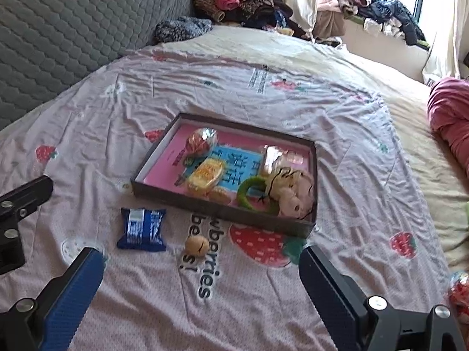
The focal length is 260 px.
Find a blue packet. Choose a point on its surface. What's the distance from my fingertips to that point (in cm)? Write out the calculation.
Where the fingertips would meet: at (204, 248), depth ≈ 12.9 cm
Blue packet: at (142, 229), depth ≈ 36.6 cm
Ahead = object depth − fingertip depth = 36.6 − 12.9 = 23.7 cm
Right of the fingertips ≈ -8.8 cm
Down from the fingertips ≈ 4.0 cm
Distance = √(ahead² + right² + down²) = √(23.7² + (-8.8)² + 4.0²) = 25.6 cm
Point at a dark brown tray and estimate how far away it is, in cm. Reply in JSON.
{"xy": [222, 213], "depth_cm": 40.2}
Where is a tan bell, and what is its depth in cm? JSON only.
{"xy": [197, 244], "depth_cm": 34.5}
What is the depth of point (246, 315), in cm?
28.3
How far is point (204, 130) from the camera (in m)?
0.491
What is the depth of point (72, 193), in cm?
42.1
